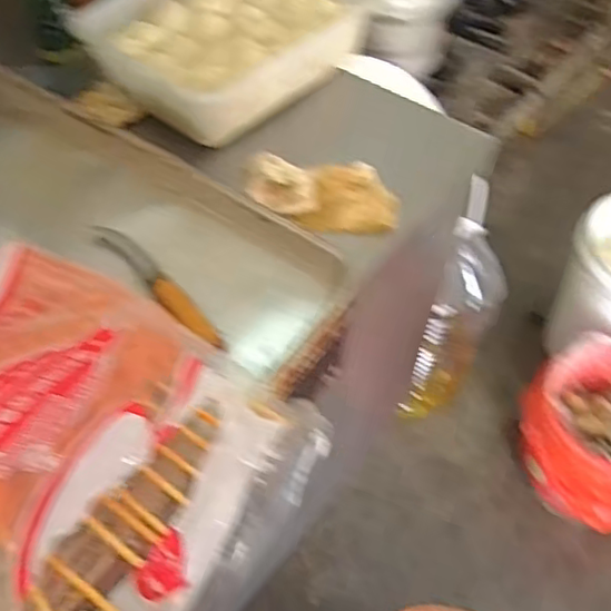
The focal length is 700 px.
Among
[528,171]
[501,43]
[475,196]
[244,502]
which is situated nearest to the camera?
[244,502]

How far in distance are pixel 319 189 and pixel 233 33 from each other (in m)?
0.266

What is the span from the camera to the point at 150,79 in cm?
83.6

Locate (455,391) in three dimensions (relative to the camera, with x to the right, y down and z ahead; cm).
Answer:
(32.1, 18.3, 151.9)

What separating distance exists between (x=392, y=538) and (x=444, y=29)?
1.102 m

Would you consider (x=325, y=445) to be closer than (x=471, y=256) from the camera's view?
Yes

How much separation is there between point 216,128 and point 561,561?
1063 millimetres

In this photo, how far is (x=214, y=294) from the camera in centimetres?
59.9

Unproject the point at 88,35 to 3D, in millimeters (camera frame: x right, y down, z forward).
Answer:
(-281, -351, 881)

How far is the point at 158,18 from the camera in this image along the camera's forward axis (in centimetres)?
93.3

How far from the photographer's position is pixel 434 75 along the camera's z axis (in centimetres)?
170.4

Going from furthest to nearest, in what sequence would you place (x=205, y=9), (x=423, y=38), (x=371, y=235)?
(x=423, y=38) > (x=205, y=9) > (x=371, y=235)

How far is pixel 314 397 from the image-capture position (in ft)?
2.010

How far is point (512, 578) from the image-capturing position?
136.9cm

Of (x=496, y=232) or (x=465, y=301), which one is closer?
(x=465, y=301)

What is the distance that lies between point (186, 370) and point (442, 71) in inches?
57.76

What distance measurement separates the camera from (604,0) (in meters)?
2.015

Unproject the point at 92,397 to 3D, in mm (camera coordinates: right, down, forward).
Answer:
(-126, 55, 412)

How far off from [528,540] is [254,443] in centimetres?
112.6

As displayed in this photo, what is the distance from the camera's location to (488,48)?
176.2 cm

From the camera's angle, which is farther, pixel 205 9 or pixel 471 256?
pixel 471 256

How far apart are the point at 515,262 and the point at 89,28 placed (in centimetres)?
148.1

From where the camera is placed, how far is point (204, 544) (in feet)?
1.330
